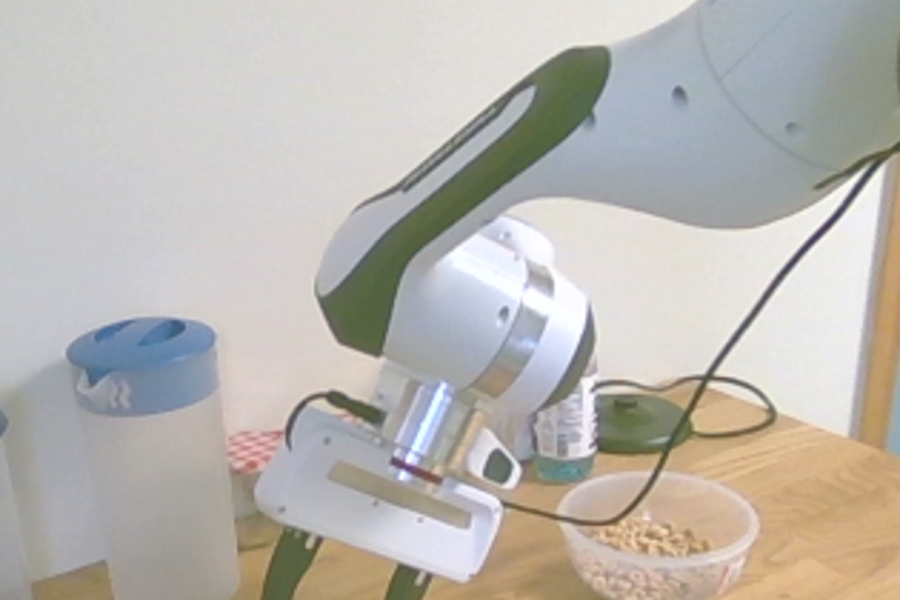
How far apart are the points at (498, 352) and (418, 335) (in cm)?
5.1
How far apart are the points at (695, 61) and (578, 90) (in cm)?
5.8
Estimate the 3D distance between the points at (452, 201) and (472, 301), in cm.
9.0
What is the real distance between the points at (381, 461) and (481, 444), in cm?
7.5
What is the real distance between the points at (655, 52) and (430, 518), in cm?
39.4
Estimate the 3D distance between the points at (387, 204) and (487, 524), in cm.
28.8
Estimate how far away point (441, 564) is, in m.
0.849
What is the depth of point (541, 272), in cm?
71.1
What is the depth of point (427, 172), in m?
0.640
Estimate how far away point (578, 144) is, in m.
0.547
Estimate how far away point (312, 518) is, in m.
0.779
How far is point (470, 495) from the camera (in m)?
0.835
